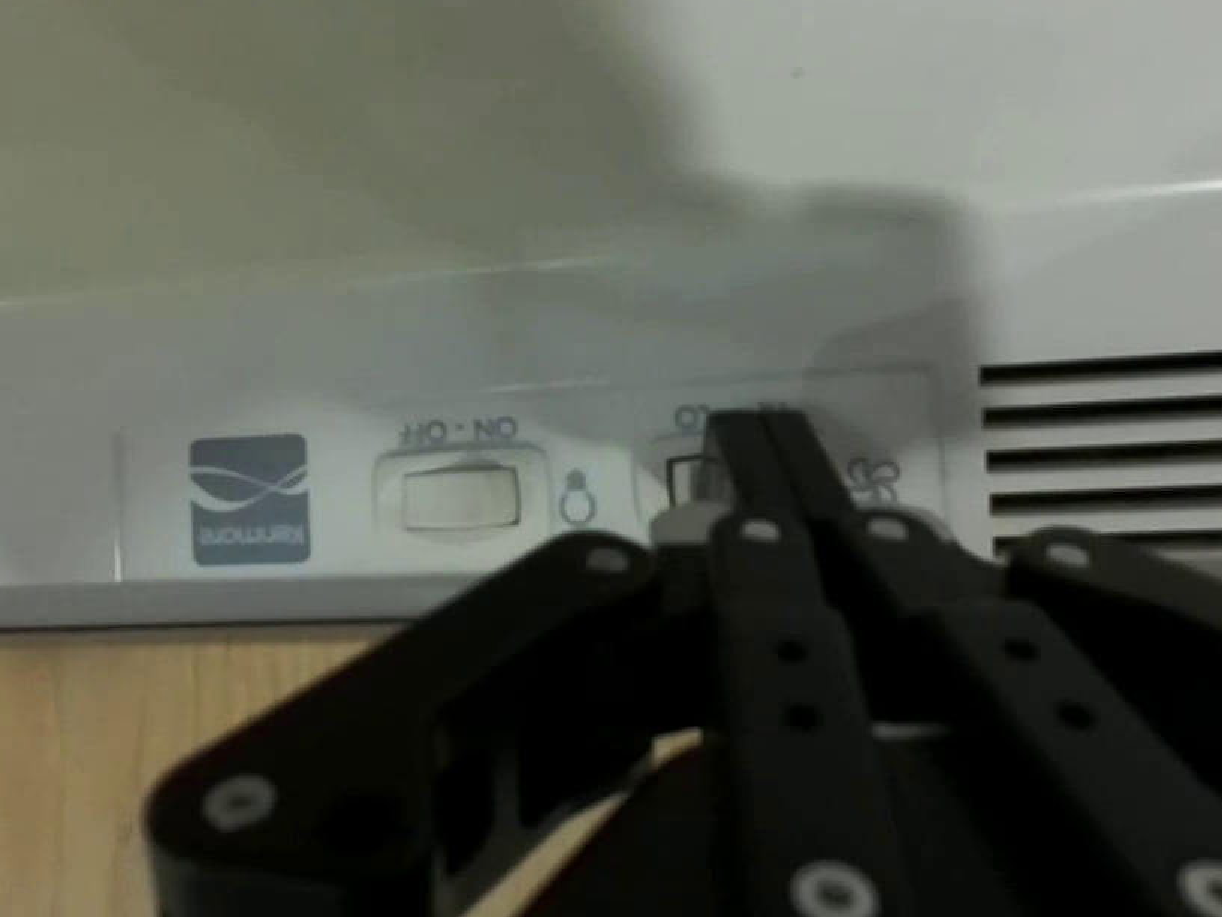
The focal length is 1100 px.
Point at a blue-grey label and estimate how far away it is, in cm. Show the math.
Pixel: (246, 470)
Opposite edges: (247, 437), (252, 563)
Size in the image = √((252 - 247)² + (563 - 437)²) = 126 px
Real size ≈ 2.2 cm
Depth = focal length × real size / size in the image = 1100 × 2.2 / 126 = 19.2 cm
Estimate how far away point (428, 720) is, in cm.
9.5
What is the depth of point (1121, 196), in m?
0.166
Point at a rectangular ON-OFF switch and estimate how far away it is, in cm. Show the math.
Pixel: (465, 495)
Opposite edges: (403, 498), (519, 498)
Size in the image = 519 - 403 = 116 px
Real size ≈ 2.1 cm
Depth = focal length × real size / size in the image = 1100 × 2.1 / 116 = 19.9 cm
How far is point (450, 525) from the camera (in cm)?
18.7
